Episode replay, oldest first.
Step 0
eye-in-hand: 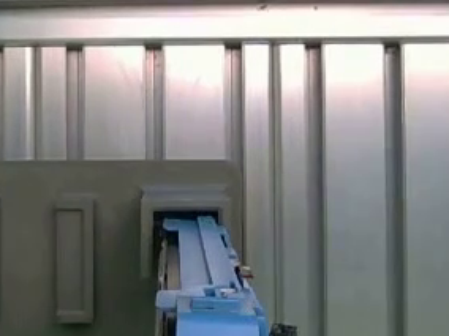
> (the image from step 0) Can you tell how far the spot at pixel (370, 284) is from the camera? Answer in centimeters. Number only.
32.6
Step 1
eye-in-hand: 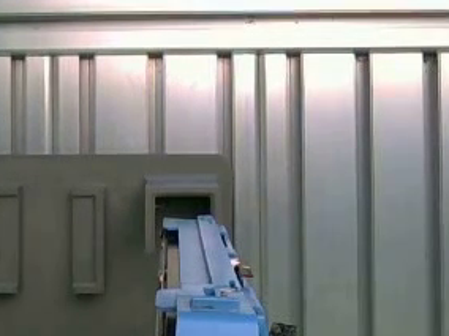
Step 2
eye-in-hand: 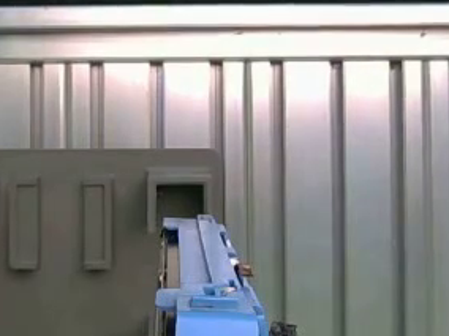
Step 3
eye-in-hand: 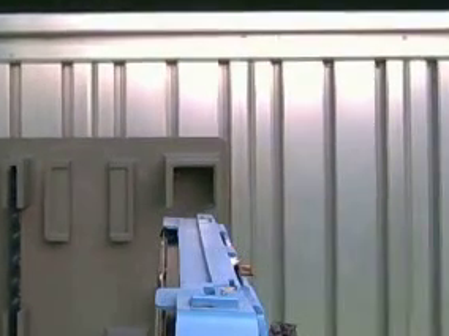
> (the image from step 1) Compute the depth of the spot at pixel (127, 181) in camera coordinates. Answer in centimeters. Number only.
34.9
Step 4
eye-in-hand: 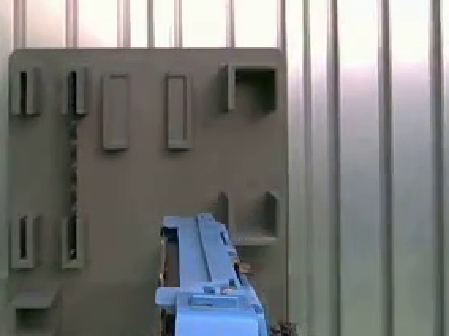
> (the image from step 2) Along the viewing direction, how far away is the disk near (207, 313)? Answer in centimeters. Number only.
14.7
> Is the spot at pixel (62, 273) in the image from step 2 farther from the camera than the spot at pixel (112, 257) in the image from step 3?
No
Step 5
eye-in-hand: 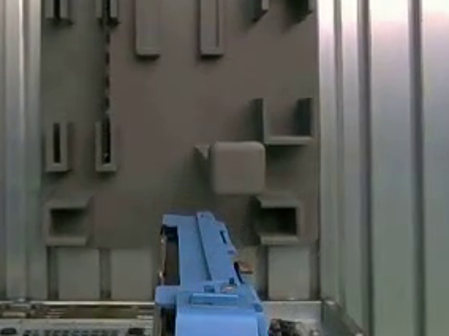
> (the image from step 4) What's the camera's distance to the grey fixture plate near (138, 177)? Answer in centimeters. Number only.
46.3
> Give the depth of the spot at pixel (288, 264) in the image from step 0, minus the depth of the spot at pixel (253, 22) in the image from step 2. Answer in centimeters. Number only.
-8.8
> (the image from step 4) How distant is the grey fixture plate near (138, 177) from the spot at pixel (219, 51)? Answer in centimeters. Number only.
11.1
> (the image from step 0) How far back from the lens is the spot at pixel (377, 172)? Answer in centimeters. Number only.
32.3
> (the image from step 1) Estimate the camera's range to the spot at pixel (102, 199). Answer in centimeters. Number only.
34.2
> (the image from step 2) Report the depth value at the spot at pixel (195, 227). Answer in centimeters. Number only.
25.0
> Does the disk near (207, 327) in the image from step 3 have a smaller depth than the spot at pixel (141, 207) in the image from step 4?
Yes
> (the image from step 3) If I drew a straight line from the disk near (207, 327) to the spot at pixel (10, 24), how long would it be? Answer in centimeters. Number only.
37.6
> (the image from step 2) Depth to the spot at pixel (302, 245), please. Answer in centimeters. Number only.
42.7
